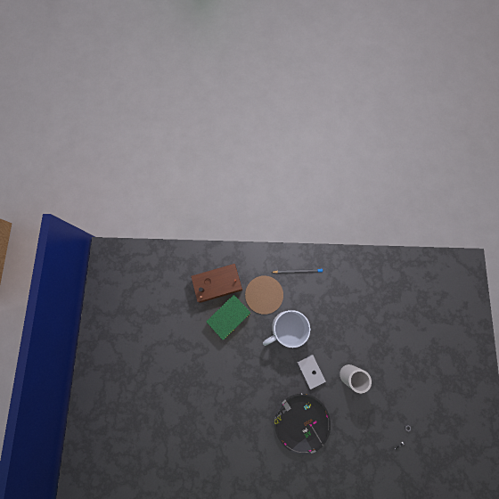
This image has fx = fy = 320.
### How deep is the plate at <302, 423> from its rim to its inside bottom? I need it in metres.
0.013

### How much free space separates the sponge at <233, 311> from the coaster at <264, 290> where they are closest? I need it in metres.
0.008

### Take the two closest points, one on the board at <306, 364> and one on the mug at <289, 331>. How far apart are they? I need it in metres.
0.043

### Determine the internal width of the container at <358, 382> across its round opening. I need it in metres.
0.044

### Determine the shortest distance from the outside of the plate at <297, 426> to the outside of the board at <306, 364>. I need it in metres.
0.013

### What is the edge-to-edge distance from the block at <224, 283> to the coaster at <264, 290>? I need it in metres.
0.008

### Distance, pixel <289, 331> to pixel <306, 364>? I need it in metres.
0.093

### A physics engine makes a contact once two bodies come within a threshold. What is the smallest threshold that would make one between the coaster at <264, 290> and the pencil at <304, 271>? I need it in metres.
0.013

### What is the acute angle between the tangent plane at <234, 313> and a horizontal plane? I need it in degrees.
0

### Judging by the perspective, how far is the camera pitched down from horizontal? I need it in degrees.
78

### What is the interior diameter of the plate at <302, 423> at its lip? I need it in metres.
0.132

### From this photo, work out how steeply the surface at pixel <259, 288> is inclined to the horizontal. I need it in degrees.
0

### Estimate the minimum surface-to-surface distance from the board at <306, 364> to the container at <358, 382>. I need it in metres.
0.041

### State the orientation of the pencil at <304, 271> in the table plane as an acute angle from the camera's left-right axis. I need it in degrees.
2

